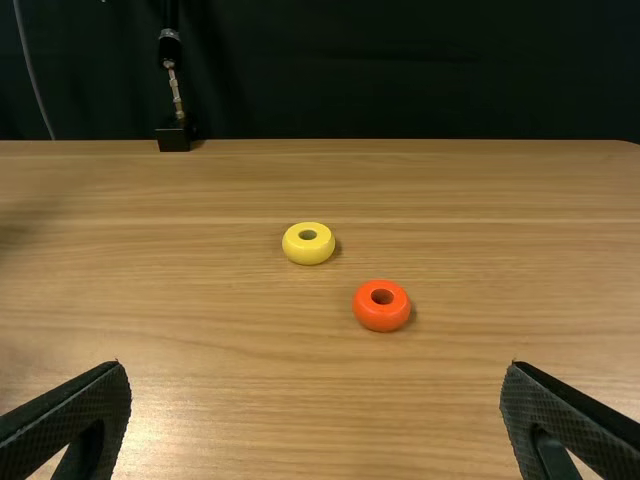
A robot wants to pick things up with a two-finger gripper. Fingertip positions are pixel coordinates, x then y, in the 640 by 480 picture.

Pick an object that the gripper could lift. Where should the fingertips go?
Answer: [[339, 306], [422, 319]]

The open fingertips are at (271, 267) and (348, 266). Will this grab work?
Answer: No

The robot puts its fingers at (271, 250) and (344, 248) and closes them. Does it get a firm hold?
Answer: Yes

